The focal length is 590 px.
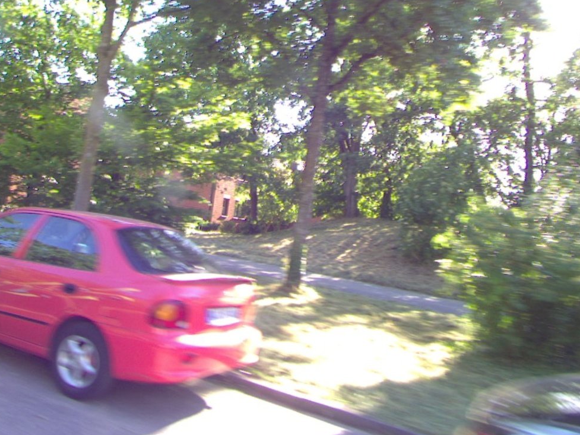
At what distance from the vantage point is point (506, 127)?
22.6 metres

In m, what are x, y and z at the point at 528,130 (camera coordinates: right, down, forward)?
(9.85, -3.51, 25.13)

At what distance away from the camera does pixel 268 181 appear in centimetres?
2770

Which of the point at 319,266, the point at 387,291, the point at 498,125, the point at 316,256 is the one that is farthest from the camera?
the point at 498,125

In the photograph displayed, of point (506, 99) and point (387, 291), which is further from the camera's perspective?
point (506, 99)

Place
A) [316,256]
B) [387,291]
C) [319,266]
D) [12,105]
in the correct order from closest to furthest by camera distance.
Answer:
[12,105] < [387,291] < [319,266] < [316,256]

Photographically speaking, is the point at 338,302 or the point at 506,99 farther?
the point at 506,99

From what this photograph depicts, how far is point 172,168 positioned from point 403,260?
31.3ft

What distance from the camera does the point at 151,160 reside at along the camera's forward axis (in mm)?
14205

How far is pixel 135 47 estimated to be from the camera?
12632mm

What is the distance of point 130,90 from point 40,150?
430 cm

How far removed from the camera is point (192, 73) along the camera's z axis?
42.9ft

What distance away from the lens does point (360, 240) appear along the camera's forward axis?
2238cm

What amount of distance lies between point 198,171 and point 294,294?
5.60 m

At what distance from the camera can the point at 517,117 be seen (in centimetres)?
2611

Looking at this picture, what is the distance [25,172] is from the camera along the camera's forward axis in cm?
1184

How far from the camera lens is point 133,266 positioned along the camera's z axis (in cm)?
448

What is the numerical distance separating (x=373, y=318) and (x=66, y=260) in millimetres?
6354

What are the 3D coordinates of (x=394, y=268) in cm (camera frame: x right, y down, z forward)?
(332, 156, 1917)

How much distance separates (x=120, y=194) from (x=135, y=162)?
47.5 inches

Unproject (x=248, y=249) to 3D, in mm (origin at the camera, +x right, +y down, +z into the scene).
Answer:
(-1619, 1186, 22589)

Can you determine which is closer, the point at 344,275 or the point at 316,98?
the point at 316,98

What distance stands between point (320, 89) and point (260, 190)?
21.0m
